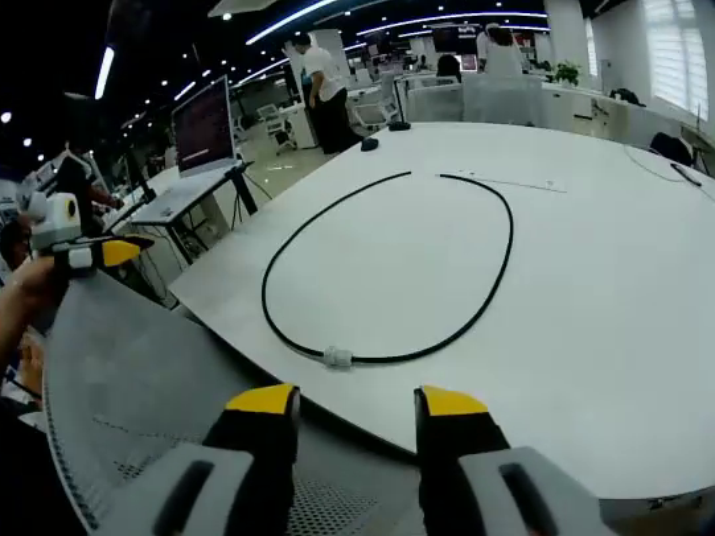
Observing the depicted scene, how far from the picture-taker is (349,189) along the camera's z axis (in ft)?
2.361

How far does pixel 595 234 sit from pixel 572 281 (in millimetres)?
113

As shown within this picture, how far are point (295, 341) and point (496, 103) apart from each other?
1.389 m

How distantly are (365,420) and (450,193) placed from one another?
0.444 metres

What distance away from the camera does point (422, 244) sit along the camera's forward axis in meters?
0.434

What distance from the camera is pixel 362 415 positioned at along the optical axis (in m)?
0.258

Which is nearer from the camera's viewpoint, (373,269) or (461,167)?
(373,269)

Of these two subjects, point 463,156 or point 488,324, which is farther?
point 463,156

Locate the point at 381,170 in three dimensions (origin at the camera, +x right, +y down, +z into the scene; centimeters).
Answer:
(6.6, -27.1, 74.3)

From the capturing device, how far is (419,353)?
28.9cm

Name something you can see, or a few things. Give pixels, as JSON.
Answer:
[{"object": "small white cable gland", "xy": [337, 358]}]

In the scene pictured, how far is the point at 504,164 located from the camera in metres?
0.540

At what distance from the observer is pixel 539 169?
1.549ft

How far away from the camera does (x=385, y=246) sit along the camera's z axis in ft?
1.531

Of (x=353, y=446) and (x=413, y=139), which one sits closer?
(x=353, y=446)

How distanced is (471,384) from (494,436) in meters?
0.197

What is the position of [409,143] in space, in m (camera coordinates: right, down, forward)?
(0.173, -0.422, 0.867)

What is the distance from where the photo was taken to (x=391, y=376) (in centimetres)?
28.3
